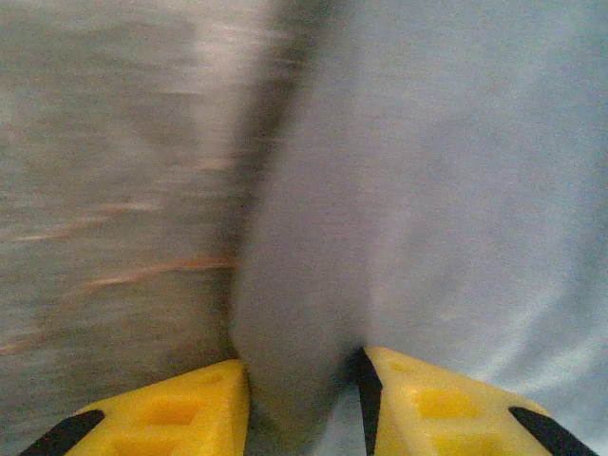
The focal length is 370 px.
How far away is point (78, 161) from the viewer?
0.211 ft

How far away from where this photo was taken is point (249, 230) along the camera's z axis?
77mm

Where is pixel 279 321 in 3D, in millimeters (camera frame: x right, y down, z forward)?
(-4, 20, 82)

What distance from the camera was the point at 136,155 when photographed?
0.222 feet

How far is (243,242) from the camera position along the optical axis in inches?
3.10

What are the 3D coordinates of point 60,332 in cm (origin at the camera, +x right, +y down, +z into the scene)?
(-4.7, 2.0, 7.3)

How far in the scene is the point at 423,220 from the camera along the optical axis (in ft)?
0.30

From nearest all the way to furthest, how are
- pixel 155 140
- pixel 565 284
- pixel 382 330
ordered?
1. pixel 155 140
2. pixel 382 330
3. pixel 565 284

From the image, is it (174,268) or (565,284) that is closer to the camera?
(174,268)

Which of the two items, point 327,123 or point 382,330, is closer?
point 327,123

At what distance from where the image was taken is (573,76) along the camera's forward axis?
0.315 ft

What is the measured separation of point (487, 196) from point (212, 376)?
8.0cm

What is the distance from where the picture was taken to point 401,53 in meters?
0.07

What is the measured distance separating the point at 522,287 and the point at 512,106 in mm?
54

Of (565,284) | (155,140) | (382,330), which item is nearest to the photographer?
(155,140)

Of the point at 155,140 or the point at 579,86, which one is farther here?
the point at 579,86

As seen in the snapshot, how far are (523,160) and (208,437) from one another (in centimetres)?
9.8

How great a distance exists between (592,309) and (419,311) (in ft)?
0.24

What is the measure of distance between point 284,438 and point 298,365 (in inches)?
0.87

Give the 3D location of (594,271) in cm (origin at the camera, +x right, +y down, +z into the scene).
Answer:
(9.6, 1.4, 12.0)

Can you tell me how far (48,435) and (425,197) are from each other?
8.5 cm

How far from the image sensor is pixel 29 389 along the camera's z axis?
7.5cm

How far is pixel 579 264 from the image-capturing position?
0.12 meters
